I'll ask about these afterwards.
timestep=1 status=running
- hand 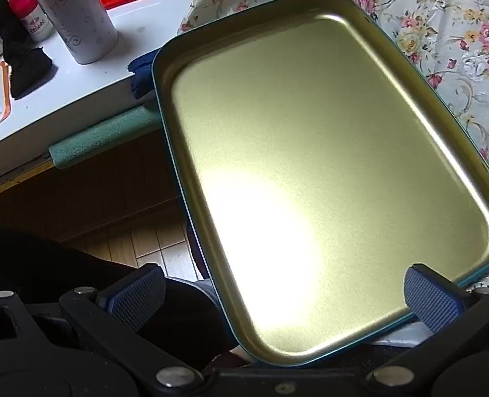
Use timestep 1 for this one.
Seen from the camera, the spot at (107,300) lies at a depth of 9.7 centimeters.
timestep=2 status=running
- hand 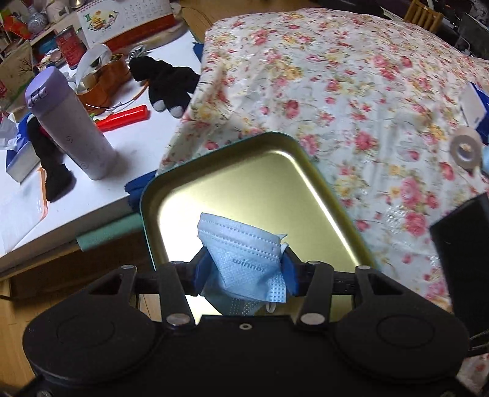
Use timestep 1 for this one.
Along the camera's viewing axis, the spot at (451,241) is 22.1 centimeters out.
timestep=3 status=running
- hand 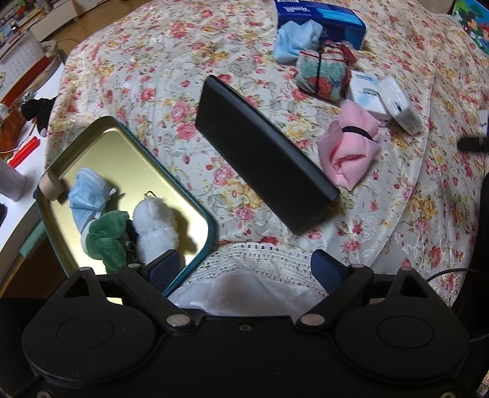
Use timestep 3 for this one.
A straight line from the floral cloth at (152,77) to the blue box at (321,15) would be 27.7 centimeters long.
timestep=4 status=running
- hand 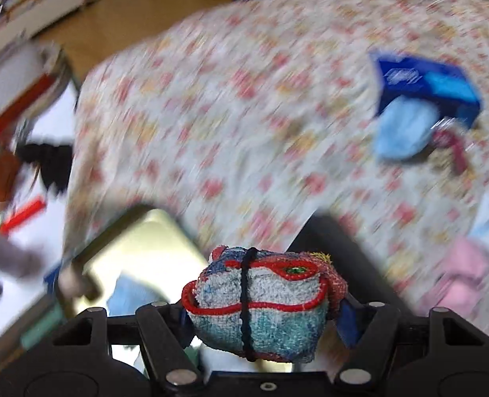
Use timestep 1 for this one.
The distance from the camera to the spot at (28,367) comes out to 5.8 centimeters.
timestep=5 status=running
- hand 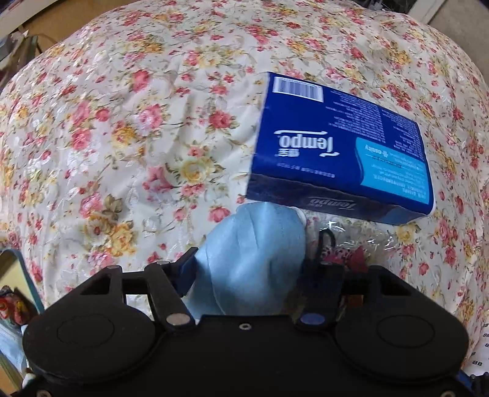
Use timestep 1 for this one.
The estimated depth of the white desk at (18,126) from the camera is 36.7 centimeters.
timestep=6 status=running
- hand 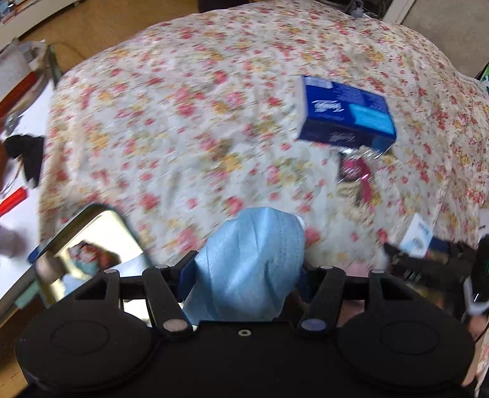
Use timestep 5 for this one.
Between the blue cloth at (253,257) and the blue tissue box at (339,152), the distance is 8.6 centimeters.
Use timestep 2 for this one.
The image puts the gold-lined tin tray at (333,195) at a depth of 23.0 centimeters.
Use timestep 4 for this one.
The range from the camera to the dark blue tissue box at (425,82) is 29.4 centimeters.
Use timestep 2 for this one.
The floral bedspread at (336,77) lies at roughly 25.4 centimeters from the camera.
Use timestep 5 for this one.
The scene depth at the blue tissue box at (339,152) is 13.7 centimeters.
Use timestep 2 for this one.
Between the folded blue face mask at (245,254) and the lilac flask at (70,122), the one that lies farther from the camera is the lilac flask.
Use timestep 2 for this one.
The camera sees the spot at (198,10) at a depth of 63.6 centimeters.
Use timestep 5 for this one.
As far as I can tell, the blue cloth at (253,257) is 11.1 centimeters from the camera.
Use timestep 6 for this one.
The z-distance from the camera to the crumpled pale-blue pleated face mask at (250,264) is 10.8 centimeters.
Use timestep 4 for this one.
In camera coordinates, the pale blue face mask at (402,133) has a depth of 27.6 centimeters.
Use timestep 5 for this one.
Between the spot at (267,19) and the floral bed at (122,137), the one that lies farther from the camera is the spot at (267,19).
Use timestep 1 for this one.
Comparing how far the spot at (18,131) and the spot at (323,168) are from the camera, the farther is the spot at (18,131).
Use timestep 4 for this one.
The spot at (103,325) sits 7.9 centimeters from the camera.
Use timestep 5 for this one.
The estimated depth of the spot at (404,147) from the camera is 14.6 centimeters.
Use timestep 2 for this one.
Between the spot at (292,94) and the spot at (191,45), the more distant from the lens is the spot at (191,45).
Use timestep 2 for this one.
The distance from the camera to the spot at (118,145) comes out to 31.9 centimeters.
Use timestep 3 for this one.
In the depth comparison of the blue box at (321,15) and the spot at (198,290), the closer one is the spot at (198,290).
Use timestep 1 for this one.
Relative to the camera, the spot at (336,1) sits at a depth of 31.0 centimeters.
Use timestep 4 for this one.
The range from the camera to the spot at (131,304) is 29.1 centimeters.
